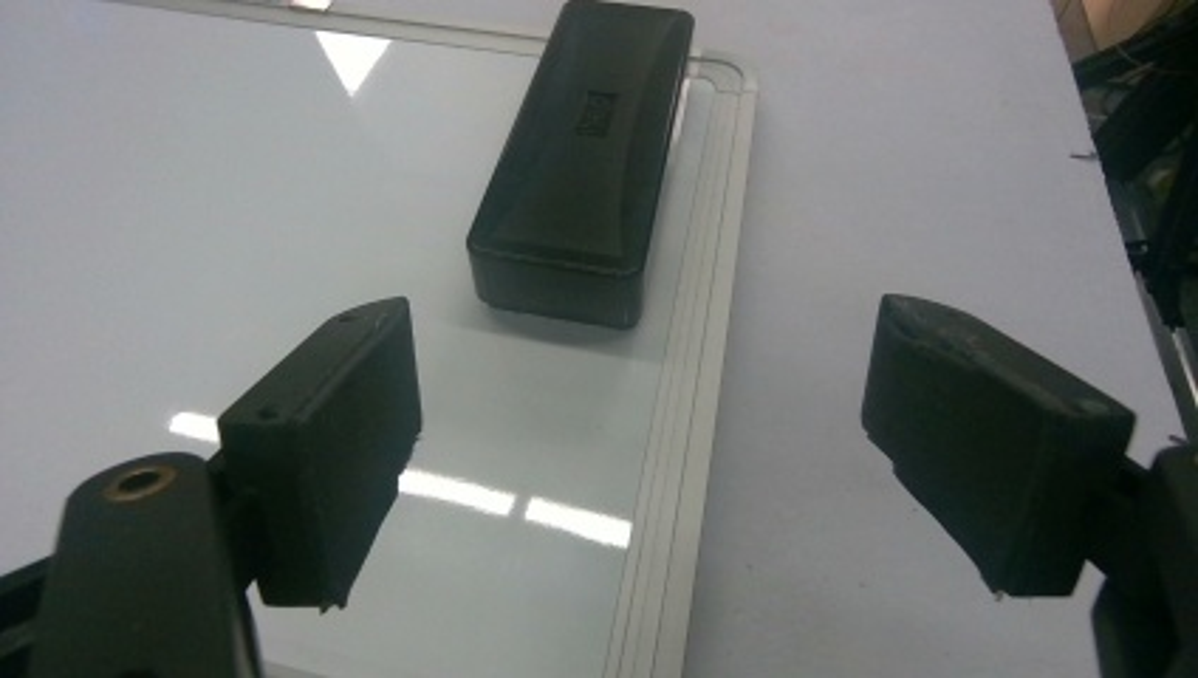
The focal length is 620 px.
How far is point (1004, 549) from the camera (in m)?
0.074
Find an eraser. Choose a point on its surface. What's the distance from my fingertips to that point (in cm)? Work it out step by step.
Where the fingertips would meet: at (646, 374), depth ≈ 11.2 cm
Eraser: at (586, 159), depth ≈ 18.7 cm
Ahead = object depth - fingertip depth = 18.7 - 11.2 = 7.5 cm
Right of the fingertips ≈ -1.2 cm
Down from the fingertips ≈ -6.1 cm
Distance = √(ahead² + right² + down²) = √(7.5² + (-1.2)² + (-6.1)²) = 9.7 cm
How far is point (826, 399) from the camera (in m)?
0.185
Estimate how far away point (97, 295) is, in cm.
20.1
